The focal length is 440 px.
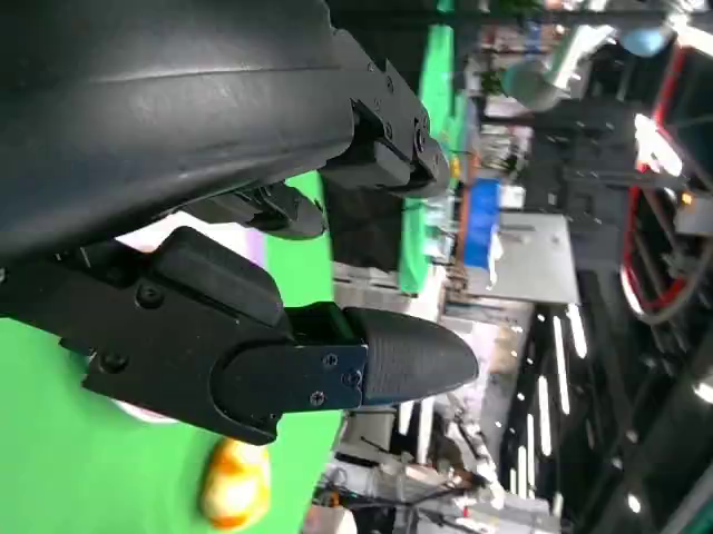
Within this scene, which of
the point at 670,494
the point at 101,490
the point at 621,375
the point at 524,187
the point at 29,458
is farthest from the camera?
the point at 621,375

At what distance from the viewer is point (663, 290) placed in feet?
15.874

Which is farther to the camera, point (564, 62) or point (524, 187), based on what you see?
point (524, 187)

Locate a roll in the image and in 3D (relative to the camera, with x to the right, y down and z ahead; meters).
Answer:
[235,497], at (-0.117, 0.212, 0.400)

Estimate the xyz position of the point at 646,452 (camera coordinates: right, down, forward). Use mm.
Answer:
(2824, 1836, 4310)

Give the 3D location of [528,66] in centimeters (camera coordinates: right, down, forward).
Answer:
(59.8, -73.4, 156.8)

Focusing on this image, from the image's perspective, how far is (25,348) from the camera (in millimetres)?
230

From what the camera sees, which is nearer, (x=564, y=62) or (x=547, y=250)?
(x=564, y=62)

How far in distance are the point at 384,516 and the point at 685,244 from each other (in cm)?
414.1

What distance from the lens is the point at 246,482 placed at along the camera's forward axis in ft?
1.343

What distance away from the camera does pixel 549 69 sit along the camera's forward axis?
4.762ft

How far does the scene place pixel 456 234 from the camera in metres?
1.195

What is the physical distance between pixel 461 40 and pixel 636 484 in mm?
5022

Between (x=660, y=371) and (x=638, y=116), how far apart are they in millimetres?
3250

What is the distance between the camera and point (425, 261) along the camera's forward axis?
1193mm

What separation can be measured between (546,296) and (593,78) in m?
5.580

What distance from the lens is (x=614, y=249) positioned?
91.92 inches

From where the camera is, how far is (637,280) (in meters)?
5.500
